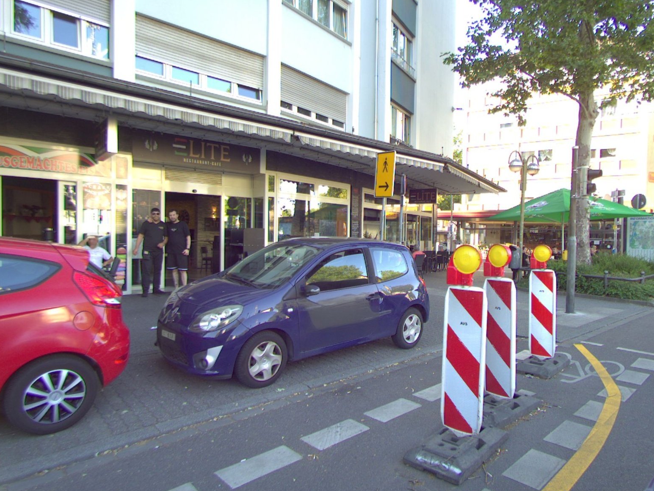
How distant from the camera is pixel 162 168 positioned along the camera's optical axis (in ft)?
33.0

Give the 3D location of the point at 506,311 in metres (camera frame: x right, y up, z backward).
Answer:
(3.73, -1.31, -8.56)

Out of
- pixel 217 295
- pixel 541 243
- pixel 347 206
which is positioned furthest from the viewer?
pixel 541 243

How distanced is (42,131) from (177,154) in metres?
2.44

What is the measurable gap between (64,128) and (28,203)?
19.1 ft

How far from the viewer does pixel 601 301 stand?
9.69m

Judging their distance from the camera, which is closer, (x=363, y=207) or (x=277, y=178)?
(x=277, y=178)

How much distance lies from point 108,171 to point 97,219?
1.61 m

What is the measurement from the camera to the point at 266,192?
36.0 feet

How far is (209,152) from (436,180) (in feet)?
33.0

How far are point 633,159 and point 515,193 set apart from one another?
7.91m

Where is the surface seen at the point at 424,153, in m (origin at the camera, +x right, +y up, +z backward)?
(2.70, 2.44, -11.44)

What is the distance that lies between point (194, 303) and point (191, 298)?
0.14 m

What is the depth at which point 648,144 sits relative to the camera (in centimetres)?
2741

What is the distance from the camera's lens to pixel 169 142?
9.40 m

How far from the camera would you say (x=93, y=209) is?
859 cm

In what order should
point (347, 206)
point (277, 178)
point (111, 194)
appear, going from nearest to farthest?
point (111, 194), point (277, 178), point (347, 206)

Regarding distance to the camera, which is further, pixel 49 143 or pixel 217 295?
pixel 49 143

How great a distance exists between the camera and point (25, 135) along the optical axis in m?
7.87

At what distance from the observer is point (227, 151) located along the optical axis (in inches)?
405

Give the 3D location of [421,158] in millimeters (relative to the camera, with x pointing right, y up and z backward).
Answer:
(2636, 2320, -11506)

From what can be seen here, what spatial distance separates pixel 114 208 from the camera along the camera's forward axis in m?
8.81
